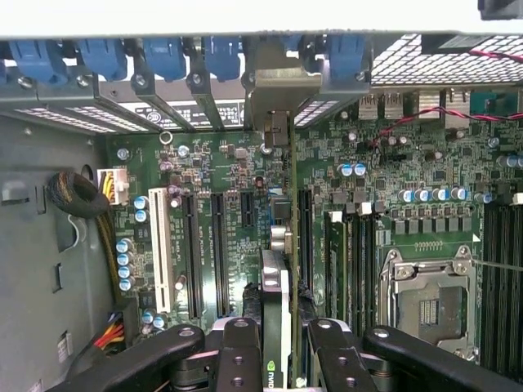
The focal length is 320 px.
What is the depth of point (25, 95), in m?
0.12
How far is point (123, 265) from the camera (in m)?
0.22
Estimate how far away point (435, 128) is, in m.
0.22
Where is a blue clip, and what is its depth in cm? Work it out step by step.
Location: (221, 56)
Edges: (205, 59), (239, 58)
Apparent size = √((239 - 205)² + (59 - 58)²) = 34 px
Real size ≈ 1.1 cm
Depth = focal length × real size / apparent size = 320 × 1.1 / 34 = 10.4 cm
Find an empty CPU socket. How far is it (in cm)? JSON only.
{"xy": [429, 307], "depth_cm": 24.4}
